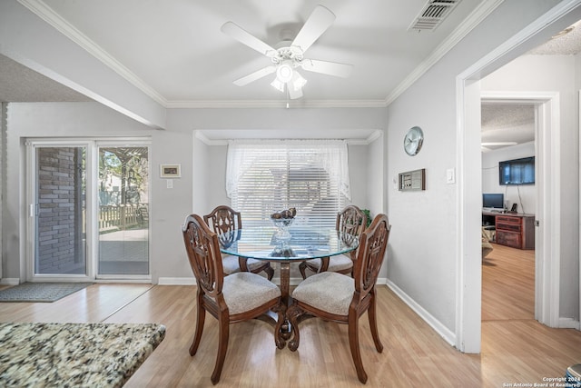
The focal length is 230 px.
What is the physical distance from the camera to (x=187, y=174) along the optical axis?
301 centimetres

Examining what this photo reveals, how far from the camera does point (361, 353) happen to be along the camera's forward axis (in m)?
1.74

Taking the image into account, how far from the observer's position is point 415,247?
7.81ft

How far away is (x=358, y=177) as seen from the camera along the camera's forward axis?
11.5 feet

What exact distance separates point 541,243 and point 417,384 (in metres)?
1.76

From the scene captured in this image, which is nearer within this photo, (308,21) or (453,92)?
(308,21)

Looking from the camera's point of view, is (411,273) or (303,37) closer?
(303,37)

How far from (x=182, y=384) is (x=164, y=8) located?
96.6 inches

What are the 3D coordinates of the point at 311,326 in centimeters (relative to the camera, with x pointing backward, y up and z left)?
(-208, -120, -19)

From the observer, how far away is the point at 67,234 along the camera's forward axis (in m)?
3.16

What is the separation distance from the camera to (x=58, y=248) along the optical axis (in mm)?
3160

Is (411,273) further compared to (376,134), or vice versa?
(376,134)

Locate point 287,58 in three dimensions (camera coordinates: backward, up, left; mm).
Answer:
(-1705, 1003, 24)

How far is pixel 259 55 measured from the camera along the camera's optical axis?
202cm

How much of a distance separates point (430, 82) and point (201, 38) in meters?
2.01

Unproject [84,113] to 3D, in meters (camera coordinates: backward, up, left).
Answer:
(-3.06, 1.08, 2.74)

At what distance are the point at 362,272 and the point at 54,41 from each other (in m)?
2.66

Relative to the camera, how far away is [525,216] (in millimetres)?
4797

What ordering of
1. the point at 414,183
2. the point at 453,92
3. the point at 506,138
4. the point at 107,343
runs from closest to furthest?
1. the point at 107,343
2. the point at 453,92
3. the point at 414,183
4. the point at 506,138

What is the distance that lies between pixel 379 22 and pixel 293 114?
4.83ft

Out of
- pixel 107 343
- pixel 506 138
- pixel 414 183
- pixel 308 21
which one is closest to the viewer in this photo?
pixel 107 343

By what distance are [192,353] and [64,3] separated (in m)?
2.54

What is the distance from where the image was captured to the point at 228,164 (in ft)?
11.3
